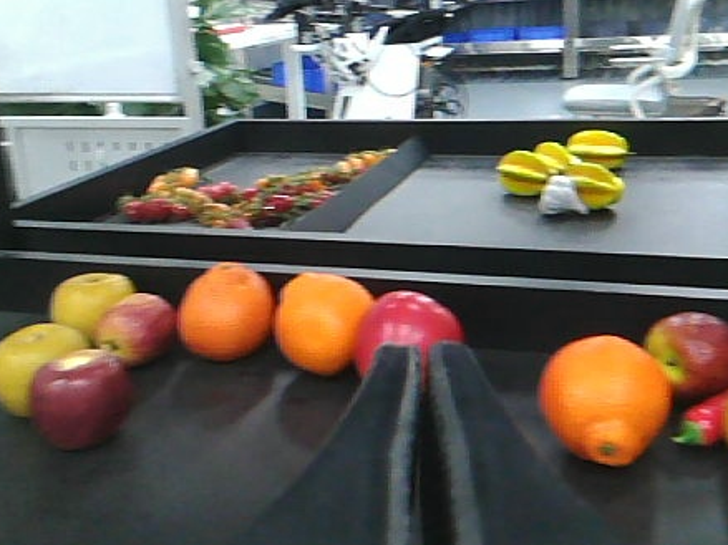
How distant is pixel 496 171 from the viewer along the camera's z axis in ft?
4.84

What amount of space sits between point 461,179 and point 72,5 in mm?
881

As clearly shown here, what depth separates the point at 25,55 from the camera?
1.76 meters

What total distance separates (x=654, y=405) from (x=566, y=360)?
70 millimetres

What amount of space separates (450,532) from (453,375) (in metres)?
0.03

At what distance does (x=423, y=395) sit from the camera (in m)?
0.10

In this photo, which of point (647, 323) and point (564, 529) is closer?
point (564, 529)

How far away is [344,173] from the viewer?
145.1cm

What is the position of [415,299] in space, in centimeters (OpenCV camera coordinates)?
(4.5, 2.3, 72.2)

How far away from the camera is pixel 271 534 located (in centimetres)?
7.4

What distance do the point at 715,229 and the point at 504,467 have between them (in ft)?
3.63

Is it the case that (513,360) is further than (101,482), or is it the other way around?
(513,360)

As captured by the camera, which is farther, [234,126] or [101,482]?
[234,126]

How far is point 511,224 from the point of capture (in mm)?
1173

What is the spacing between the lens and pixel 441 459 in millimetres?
92

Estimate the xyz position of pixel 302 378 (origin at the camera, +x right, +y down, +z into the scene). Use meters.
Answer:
(-0.058, 0.100, 0.794)

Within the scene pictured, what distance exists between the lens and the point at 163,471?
67.0 centimetres

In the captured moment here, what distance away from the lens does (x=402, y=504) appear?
0.258 ft

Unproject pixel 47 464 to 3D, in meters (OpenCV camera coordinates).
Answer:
(-0.250, 0.151, 0.694)

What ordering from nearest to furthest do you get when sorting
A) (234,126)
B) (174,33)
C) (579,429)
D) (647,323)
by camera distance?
(579,429), (647,323), (174,33), (234,126)

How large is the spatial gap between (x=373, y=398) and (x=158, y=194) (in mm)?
1333

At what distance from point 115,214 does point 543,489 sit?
1363 millimetres

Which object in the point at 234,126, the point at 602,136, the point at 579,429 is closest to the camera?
the point at 579,429
